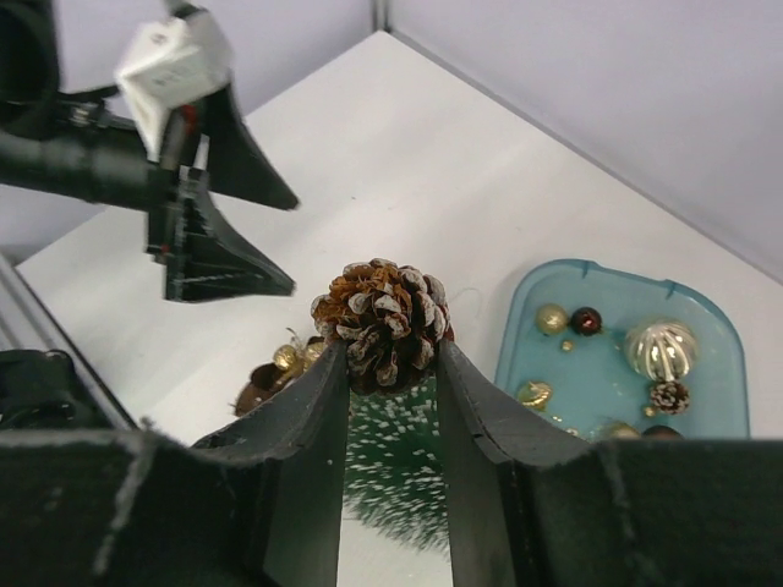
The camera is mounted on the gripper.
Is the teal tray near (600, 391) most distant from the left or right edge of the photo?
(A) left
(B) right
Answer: A
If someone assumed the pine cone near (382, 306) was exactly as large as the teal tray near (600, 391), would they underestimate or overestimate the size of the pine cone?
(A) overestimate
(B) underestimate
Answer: A
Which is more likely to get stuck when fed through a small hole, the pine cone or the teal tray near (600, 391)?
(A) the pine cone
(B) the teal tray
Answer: B
